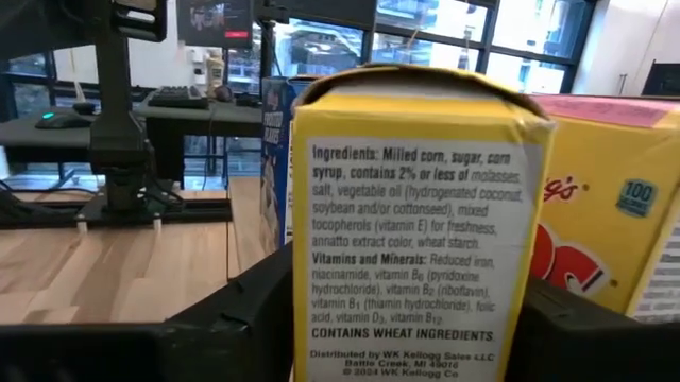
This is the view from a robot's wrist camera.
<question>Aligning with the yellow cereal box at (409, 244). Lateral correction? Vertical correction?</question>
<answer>0 inches to the right, 1 inch up</answer>
